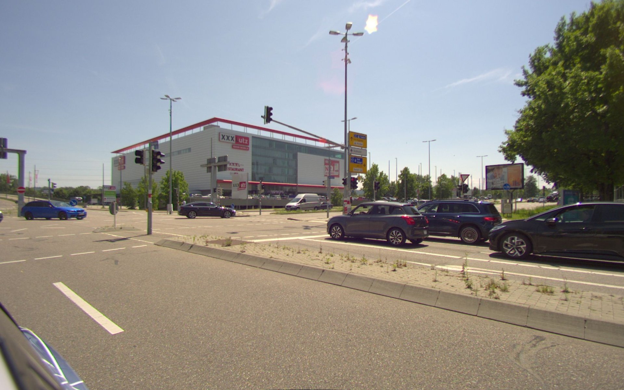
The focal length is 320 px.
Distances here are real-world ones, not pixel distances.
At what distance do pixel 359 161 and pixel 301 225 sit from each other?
6.30 meters

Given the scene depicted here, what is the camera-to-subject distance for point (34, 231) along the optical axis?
14.8 meters

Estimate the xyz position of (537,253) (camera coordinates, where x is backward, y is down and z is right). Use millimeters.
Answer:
(-8720, 1553, 6186)

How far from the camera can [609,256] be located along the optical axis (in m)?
7.36

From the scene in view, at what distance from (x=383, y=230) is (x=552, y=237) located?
454 cm

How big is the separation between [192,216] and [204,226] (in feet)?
28.1

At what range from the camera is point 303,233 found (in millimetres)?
15190

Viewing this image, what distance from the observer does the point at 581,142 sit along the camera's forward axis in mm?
20436

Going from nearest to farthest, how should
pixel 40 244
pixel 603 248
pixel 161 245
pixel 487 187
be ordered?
pixel 603 248 < pixel 161 245 < pixel 40 244 < pixel 487 187

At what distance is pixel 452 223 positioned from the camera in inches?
491

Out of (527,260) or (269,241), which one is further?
(269,241)

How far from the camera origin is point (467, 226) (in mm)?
12162

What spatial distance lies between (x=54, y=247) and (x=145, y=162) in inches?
159

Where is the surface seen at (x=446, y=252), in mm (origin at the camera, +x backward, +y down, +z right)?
(-9609, 1677, 4122)

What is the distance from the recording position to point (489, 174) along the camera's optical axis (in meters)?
37.2

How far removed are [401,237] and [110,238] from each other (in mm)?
10244

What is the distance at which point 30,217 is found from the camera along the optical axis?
23981 mm

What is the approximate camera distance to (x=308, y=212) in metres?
37.4

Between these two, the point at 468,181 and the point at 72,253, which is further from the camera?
the point at 468,181

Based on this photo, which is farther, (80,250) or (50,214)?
(50,214)

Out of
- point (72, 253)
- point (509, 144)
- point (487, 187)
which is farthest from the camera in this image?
point (487, 187)

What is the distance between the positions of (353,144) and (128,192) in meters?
71.8

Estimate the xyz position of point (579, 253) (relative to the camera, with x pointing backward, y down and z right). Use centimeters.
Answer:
(-774, 138, 652)
